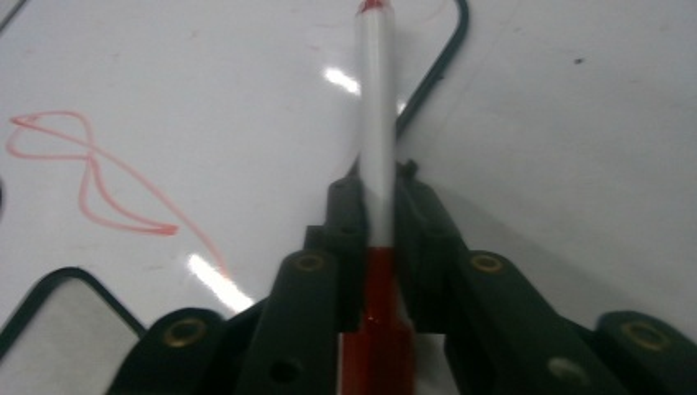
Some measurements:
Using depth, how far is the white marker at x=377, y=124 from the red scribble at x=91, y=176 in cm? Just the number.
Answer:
12.0
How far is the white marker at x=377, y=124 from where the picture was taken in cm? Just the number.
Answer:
9.6
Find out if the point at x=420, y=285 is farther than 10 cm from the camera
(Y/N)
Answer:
N.
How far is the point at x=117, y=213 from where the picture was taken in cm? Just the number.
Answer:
13.5
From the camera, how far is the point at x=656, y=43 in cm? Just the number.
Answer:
10.9
